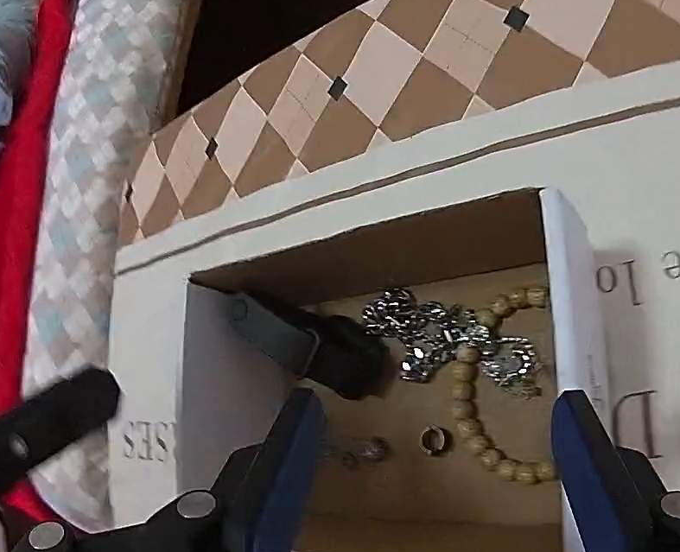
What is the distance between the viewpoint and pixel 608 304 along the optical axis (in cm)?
19.9

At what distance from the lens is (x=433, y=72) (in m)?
0.28

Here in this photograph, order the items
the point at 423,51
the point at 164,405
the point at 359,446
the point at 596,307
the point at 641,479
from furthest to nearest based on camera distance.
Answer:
1. the point at 164,405
2. the point at 423,51
3. the point at 359,446
4. the point at 596,307
5. the point at 641,479

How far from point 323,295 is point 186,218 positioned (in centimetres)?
17.0

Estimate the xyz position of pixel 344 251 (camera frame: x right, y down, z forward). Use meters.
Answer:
(0.002, -0.010, 0.218)

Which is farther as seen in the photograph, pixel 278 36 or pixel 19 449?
pixel 278 36

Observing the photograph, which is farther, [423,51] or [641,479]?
[423,51]

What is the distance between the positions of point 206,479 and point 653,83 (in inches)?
11.09

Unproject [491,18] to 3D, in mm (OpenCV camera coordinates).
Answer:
(80, -145, 265)

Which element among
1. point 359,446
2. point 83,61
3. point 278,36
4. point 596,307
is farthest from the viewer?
point 278,36

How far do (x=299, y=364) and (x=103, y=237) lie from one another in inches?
14.73

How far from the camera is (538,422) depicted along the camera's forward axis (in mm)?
206

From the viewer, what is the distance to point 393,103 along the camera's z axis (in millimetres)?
293

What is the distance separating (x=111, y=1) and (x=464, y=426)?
714 mm

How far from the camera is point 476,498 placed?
21.6cm

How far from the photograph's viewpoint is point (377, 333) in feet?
0.86

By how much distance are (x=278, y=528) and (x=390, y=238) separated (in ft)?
0.46

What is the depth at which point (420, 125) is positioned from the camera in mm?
278

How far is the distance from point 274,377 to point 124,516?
0.22m

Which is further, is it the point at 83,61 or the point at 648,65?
the point at 83,61

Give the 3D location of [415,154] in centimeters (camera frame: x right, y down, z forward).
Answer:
(3.9, -6.5, 27.6)

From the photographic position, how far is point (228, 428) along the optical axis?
0.842ft

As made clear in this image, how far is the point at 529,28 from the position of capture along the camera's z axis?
249mm
